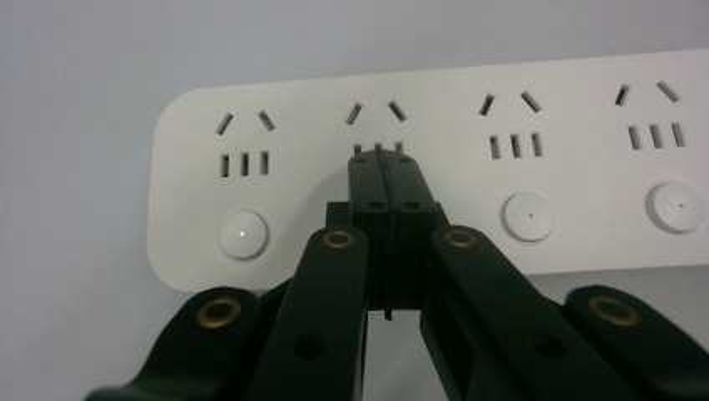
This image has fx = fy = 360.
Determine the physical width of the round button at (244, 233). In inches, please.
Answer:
0.6 in
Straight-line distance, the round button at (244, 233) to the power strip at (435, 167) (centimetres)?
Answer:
6.1 cm
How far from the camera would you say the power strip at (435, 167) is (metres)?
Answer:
0.111 m
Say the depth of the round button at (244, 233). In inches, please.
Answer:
4.3 in
